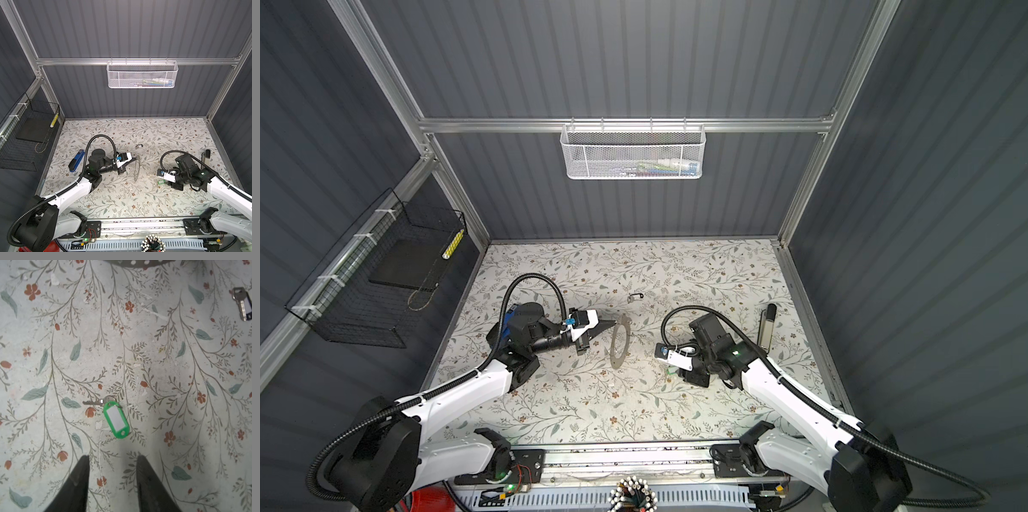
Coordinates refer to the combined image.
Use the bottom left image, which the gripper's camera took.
the green-tagged key at (116, 419) lateral displacement: 5 millimeters right
the green-tagged key at (116, 419) depth: 179 millimeters
